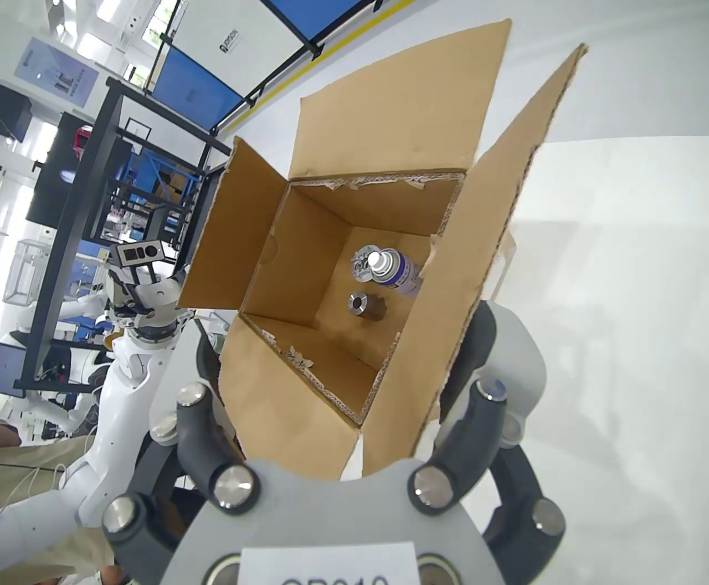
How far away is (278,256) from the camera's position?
0.447 metres

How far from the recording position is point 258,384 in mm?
335

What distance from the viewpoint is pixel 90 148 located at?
1.918 ft

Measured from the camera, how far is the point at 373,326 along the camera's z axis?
0.431 metres

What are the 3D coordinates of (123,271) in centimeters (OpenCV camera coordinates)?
(-33.0, -3.8, 38.4)

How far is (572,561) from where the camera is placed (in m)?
0.226

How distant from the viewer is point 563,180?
296mm

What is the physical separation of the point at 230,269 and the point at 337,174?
0.684 feet

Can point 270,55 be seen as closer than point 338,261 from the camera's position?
No

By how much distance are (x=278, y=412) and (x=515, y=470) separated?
0.869 ft

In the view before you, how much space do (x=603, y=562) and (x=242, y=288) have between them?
512mm

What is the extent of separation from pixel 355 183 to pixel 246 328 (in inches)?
10.16

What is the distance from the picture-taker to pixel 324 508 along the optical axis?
0.056 metres

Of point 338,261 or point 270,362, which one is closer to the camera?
point 270,362

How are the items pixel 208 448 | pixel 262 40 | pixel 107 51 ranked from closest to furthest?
pixel 208 448
pixel 262 40
pixel 107 51

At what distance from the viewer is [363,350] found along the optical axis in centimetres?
43.4

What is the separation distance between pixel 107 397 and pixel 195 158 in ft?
12.216

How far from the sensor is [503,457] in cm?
7.6

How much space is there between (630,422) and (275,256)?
466mm

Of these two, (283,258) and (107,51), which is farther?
(107,51)

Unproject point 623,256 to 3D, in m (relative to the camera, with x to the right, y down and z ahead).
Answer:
(0.271, -0.041, 0.246)

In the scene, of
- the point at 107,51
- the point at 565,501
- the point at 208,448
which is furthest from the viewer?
the point at 107,51

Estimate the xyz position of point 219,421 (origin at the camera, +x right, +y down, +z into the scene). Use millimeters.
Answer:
(-37, 36, 77)
